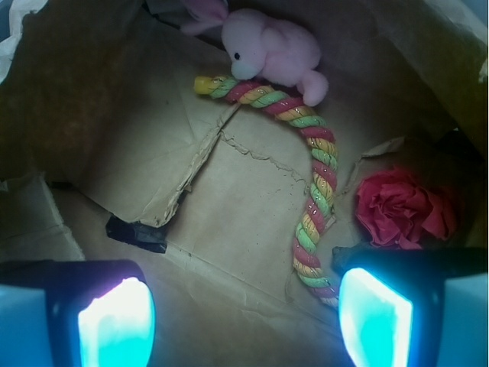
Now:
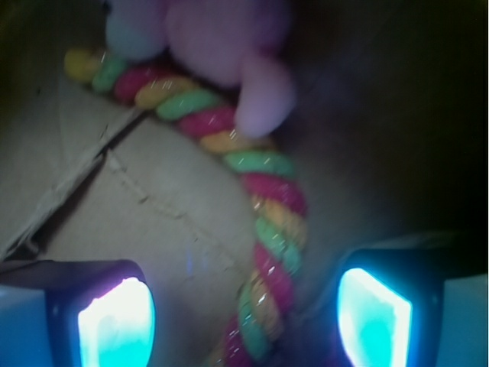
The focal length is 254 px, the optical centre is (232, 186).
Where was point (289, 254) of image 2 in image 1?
[332, 161]
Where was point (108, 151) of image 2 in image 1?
[222, 130]
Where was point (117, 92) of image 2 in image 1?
[228, 97]
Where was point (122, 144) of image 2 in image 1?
[228, 125]
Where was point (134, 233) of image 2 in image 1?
[244, 171]
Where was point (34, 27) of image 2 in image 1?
[150, 62]
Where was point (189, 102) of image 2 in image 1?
[272, 97]
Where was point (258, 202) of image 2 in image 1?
[312, 141]
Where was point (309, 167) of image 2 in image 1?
[332, 121]
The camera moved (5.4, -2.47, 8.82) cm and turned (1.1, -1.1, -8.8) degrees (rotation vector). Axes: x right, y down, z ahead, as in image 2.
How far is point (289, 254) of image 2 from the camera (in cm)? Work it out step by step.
Same point in image 1: (332, 161)
Lens distortion: small
With the camera's turn undone = (332, 161) rotated by (-1.1, 1.1, 8.8) degrees = (340, 182)
Disparity in y = 182 − 254 = -72 px
Pixels from centre = 182 − 186 = -4 px
Depth = (focal length × move down − pixels from centre × move ahead) / disparity = (254 × (-2.47) − (-4) × 8.82) / (-72) = (-627.38 − (-35.28)) / (-72) = -592.1 / (-72) = 8.2 cm
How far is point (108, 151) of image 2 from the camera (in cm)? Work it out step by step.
Same point in image 1: (222, 130)
Lens distortion: small
With the camera's turn undone = (222, 130) rotated by (-1.1, 1.1, 8.8) degrees = (235, 135)
Disparity in x = 235 − 108 = 127 px
Pixels from centre = 235 − 232 = 3 px
Depth = (focal length × move right − pixels from centre × move ahead) / disparity = (254 × 5.4 − 3 × 8.82) / 127 = (1371.6 − 26.46) / 127 = 1345.14 / 127 = 10.6 cm
